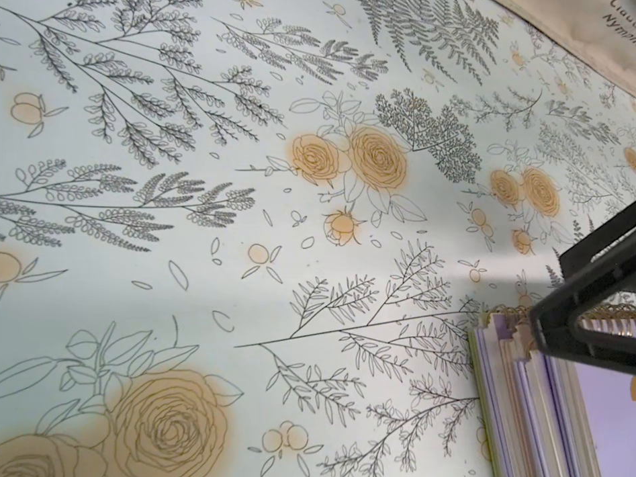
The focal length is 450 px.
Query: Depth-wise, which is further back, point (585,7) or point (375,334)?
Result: point (585,7)
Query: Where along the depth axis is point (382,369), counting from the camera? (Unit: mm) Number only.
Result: 216
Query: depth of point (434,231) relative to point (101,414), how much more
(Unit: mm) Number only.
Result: 99
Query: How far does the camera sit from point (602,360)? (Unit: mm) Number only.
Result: 121
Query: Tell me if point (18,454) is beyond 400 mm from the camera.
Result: no
